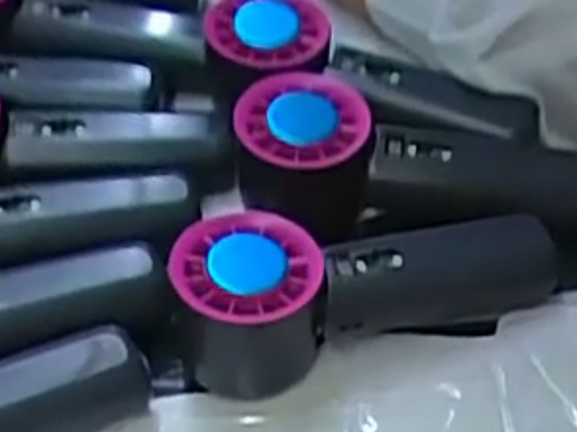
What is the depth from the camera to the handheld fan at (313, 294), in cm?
47.4
